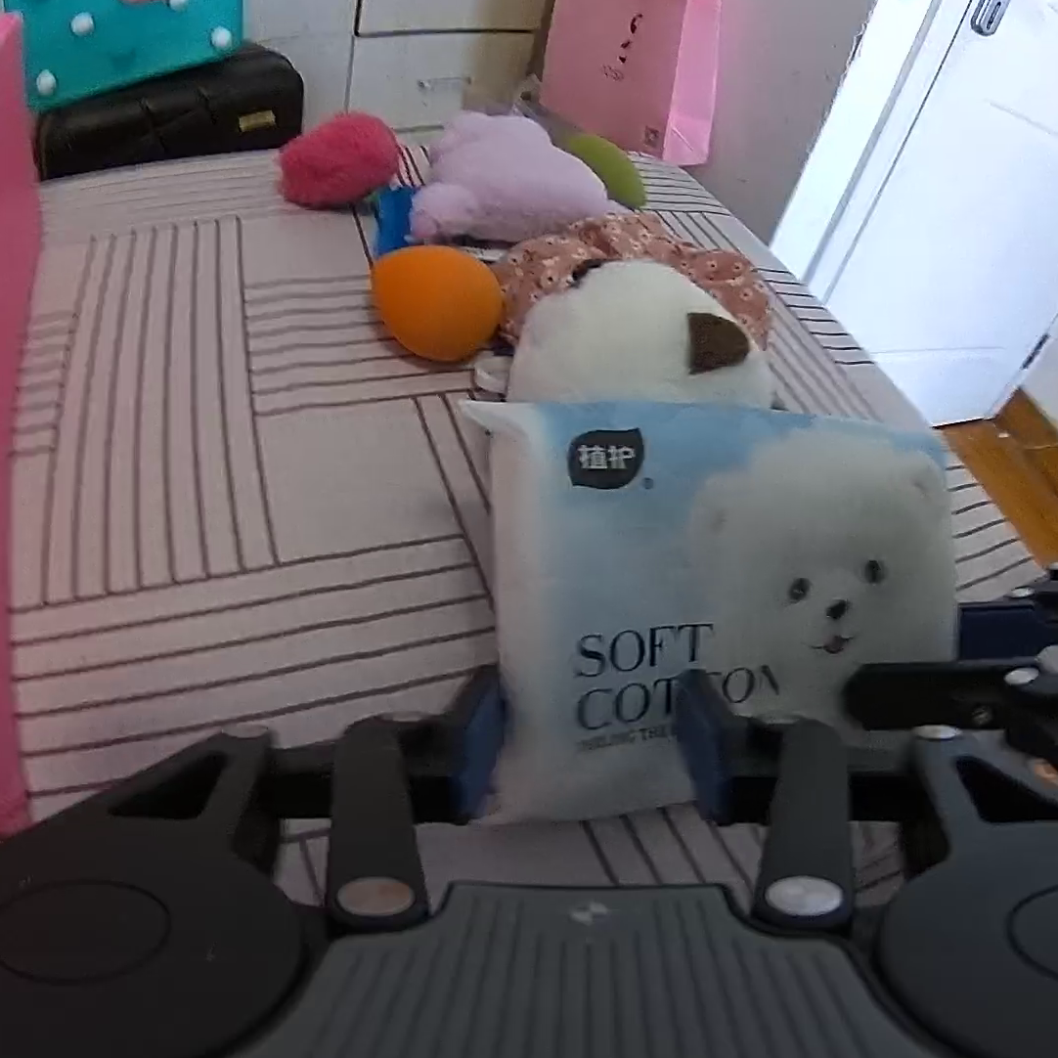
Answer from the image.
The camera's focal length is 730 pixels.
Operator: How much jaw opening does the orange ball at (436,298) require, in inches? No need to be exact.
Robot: approximately 2 in
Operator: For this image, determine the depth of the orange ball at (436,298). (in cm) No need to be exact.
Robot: approximately 24 cm
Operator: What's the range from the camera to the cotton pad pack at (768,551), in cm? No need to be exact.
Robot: approximately 17 cm
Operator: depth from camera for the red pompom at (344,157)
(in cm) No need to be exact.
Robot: approximately 29 cm
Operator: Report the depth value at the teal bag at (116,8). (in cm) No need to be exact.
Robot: approximately 54 cm
